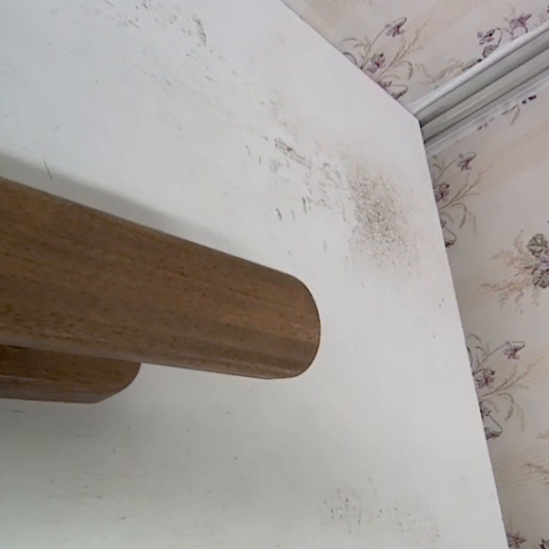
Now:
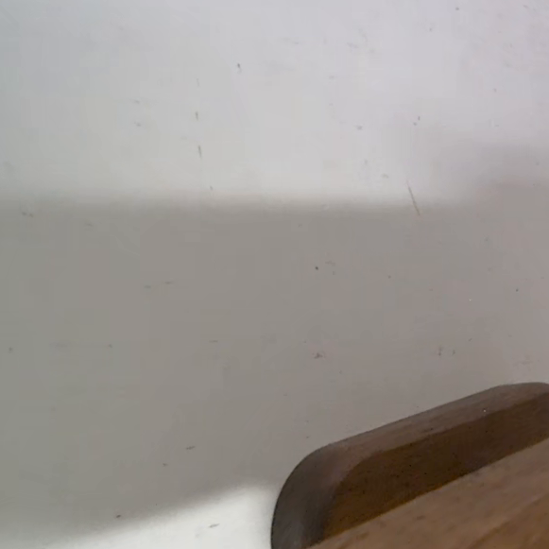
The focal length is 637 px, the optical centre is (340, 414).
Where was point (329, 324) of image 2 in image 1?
out of view
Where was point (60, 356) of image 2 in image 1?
out of view
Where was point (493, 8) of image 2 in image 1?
[128, 91]
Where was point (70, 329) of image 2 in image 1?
out of view
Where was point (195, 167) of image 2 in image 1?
out of view
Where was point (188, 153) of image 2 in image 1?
out of view
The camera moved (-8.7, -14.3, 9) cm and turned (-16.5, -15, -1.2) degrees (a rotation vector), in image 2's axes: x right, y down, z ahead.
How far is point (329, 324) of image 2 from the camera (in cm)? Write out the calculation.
Same point in image 1: out of view, so can't triangulate
Depth by eye ≈ 18.9 cm
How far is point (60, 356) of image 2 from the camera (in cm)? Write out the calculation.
Same point in image 1: out of view, so can't triangulate
Depth by eye ≈ 14.3 cm
